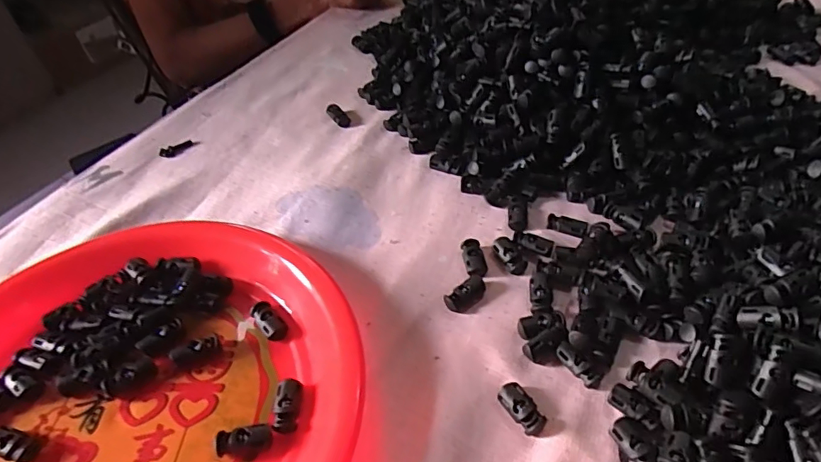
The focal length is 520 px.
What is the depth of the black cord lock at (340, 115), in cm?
47.5
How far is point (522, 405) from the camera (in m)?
0.271
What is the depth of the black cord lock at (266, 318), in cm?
31.7
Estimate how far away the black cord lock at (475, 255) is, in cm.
34.7
